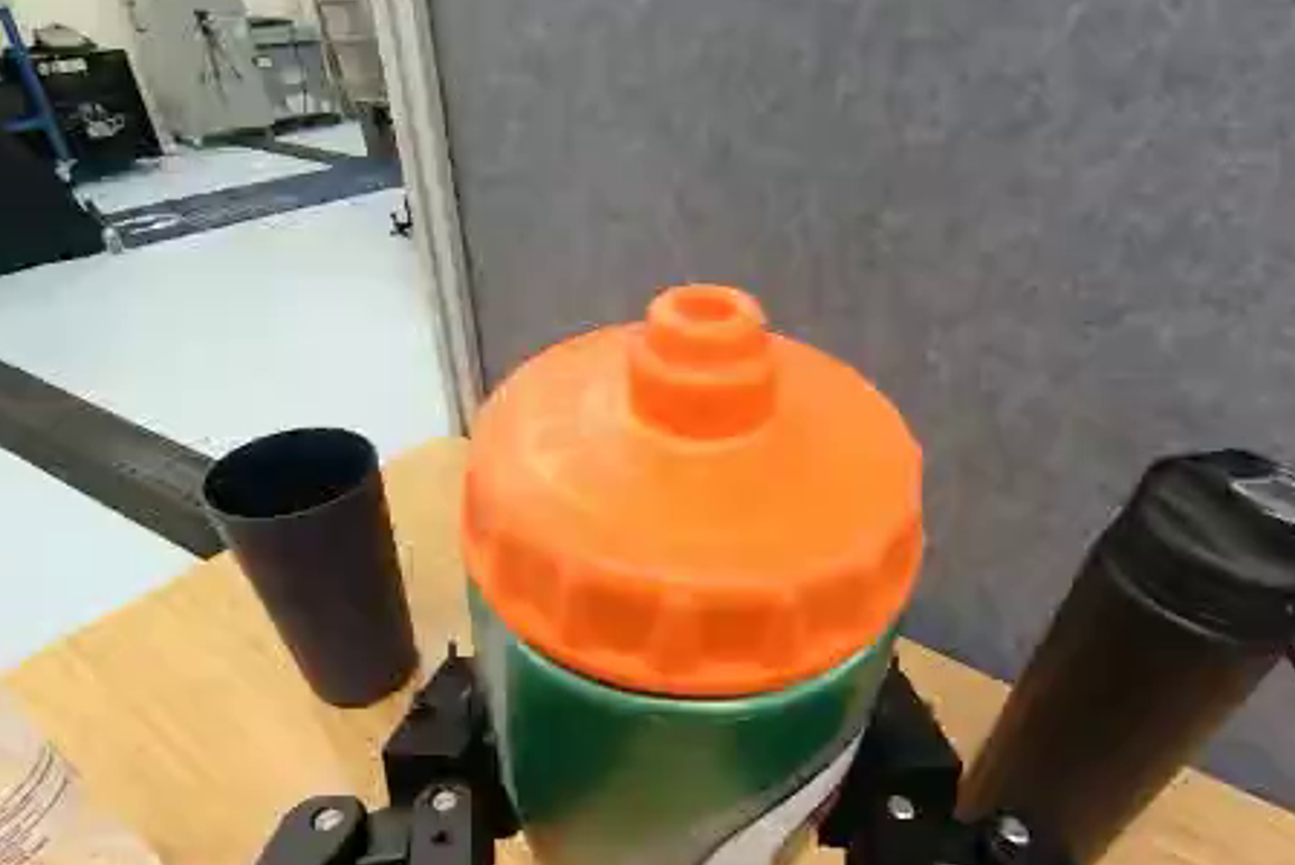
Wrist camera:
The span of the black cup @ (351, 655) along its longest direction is 17.7cm.
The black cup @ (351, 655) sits 42.6cm from the camera.
